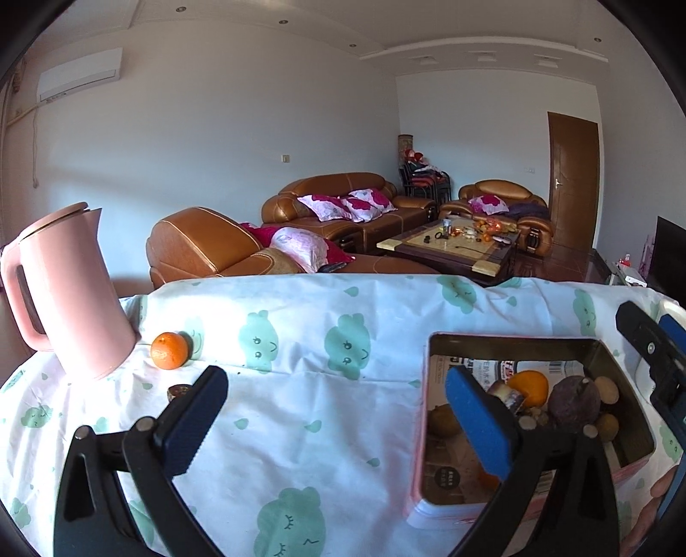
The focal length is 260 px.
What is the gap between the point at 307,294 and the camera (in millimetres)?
269

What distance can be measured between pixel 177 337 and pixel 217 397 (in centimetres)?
21.4

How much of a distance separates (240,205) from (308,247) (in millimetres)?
1476

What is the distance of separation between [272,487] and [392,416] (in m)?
0.109

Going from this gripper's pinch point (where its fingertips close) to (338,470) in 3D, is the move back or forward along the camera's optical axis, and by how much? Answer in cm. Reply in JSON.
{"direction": "forward", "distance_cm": 2.1}

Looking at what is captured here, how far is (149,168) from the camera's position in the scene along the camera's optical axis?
159.2cm

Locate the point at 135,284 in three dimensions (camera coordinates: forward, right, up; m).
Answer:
(1.782, -1.725, 0.071)

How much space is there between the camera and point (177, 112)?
157.0cm

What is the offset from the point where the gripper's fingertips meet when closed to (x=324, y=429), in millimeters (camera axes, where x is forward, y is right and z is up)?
(53, -8, -70)

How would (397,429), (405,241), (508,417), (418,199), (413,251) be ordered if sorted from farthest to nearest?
(418,199) > (405,241) > (413,251) > (397,429) > (508,417)

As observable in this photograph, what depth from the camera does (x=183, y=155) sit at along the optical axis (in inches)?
70.04

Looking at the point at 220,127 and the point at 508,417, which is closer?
the point at 508,417

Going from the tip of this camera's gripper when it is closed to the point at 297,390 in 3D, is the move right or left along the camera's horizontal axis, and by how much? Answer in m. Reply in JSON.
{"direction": "left", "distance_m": 0.034}

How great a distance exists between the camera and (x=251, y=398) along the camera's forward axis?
0.218 metres

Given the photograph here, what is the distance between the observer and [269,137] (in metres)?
2.342

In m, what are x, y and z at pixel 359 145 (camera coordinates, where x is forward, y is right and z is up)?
(3.322, 0.351, 2.103)

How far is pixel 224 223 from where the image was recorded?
114.0 cm

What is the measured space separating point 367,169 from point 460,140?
5.522ft

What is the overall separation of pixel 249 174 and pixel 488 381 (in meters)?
2.663

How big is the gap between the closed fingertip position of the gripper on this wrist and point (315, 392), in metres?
0.101

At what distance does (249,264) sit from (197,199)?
59.48 inches

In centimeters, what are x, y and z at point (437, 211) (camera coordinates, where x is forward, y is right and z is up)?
(337.9, 143.4, 115.6)

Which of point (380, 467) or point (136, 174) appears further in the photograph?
point (136, 174)

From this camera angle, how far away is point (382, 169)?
379.6cm

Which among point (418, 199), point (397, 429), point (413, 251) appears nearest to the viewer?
point (397, 429)

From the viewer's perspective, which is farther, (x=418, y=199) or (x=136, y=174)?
(x=418, y=199)

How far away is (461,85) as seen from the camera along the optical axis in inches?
113.10
